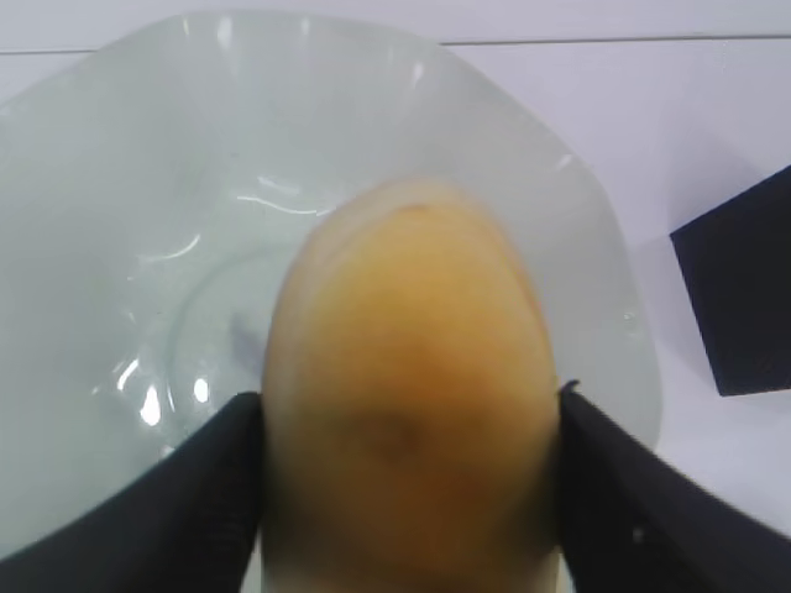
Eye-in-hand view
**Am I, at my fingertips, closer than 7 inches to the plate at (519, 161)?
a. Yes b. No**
a.

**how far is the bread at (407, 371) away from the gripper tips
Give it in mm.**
27 millimetres

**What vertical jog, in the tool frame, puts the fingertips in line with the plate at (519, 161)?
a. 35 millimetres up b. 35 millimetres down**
a.

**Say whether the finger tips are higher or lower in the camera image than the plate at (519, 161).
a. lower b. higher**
a.

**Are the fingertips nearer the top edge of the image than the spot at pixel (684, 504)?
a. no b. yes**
b.

